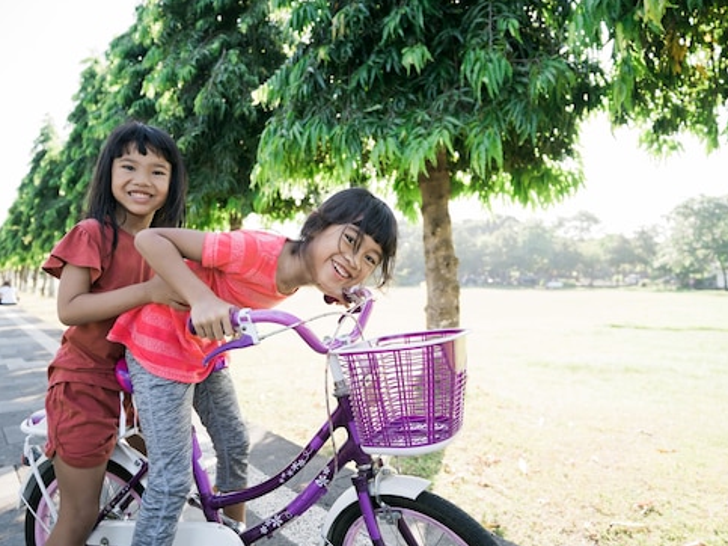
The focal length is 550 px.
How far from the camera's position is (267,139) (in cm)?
488

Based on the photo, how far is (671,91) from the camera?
14.0 ft

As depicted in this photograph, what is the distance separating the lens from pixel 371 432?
5.22 ft

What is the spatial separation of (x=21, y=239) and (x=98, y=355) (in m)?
30.7

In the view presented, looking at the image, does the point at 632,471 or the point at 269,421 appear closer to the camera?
the point at 632,471

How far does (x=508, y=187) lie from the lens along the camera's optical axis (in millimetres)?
5863

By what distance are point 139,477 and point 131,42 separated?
10284 millimetres

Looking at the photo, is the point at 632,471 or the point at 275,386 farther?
the point at 275,386

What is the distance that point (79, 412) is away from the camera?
1937 millimetres

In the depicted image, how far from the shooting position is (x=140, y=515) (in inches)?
74.8

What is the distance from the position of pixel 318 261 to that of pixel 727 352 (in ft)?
45.0

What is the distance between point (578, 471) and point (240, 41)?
23.9 feet

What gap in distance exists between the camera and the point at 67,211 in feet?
58.7

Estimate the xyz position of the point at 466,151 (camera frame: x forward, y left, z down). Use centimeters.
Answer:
(493, -92, -109)

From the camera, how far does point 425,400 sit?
1.52 metres

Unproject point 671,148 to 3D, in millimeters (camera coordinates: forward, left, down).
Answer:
(4911, -2720, -1104)

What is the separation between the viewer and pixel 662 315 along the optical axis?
25876mm

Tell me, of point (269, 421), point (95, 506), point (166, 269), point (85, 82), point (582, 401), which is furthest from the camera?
point (85, 82)

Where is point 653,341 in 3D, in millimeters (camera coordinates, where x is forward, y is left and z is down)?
(14957, -7723, 1822)

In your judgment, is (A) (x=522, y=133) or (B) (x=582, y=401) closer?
(A) (x=522, y=133)

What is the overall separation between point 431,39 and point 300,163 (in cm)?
162

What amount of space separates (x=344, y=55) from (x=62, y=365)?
11.3 feet

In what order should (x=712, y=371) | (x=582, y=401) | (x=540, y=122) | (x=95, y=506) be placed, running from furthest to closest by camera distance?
(x=712, y=371) > (x=582, y=401) > (x=540, y=122) > (x=95, y=506)
